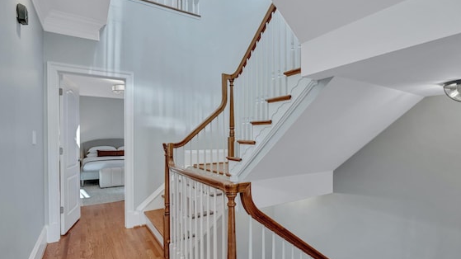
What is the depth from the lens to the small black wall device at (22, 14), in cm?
177.8
